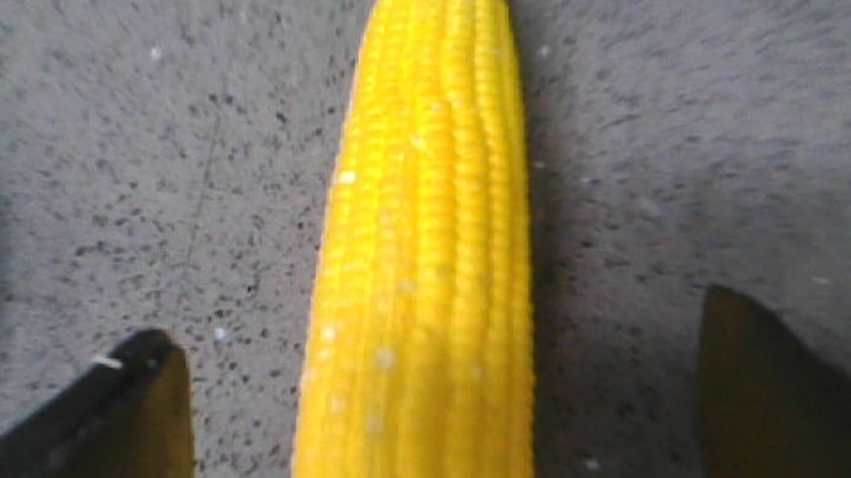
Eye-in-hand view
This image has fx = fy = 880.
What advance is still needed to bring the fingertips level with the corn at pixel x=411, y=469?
1.6 in
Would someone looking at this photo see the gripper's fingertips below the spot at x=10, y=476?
no
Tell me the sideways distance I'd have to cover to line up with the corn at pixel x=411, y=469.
0.3 in left
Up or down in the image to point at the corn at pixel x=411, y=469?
down
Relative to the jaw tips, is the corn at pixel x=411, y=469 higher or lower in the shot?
lower
